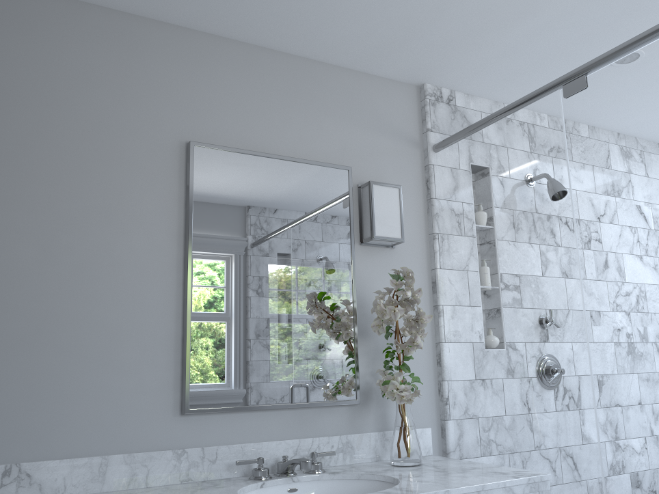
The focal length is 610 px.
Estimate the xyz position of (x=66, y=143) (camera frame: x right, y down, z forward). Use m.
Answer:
(-0.89, -0.35, 2.06)

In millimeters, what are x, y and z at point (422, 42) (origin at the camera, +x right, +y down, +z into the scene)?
(382, -846, 2501)

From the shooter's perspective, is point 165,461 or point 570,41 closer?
point 165,461

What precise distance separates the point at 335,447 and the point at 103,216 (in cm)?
119

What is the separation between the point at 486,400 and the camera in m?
5.04

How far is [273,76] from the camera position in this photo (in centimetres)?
251

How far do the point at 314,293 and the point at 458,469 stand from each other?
2.71ft

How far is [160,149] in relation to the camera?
2209 mm

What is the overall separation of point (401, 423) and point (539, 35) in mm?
1650

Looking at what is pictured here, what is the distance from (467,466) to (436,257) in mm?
904

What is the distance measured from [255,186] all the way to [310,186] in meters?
0.24

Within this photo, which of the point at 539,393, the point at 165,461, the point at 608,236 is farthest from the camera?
the point at 608,236

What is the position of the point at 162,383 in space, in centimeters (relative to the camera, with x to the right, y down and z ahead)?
(-57, 46, 205)

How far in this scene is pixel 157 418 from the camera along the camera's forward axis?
2.02 metres

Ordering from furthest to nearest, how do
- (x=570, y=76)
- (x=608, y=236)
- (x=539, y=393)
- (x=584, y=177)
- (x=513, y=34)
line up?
1. (x=584, y=177)
2. (x=608, y=236)
3. (x=539, y=393)
4. (x=513, y=34)
5. (x=570, y=76)

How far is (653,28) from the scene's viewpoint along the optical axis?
1.86 meters

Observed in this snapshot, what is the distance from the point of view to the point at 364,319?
249 cm

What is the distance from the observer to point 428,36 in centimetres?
246

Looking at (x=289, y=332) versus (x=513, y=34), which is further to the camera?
(x=513, y=34)

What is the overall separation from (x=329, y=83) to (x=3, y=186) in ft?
4.42

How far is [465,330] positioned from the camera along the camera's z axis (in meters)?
5.53

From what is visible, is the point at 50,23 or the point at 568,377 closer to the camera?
the point at 50,23

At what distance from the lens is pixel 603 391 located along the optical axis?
15.5ft
